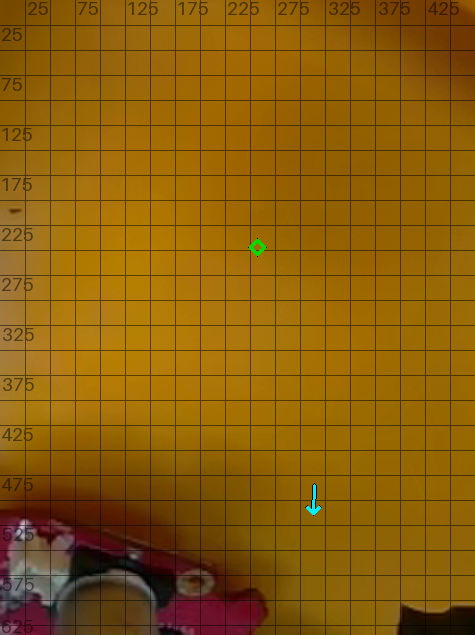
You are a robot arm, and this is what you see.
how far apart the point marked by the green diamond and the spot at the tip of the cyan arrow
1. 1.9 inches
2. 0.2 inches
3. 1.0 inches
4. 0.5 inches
1.
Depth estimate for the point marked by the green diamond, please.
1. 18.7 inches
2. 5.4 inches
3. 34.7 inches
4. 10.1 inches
2.
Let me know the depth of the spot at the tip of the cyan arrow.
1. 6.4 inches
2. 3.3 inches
1.
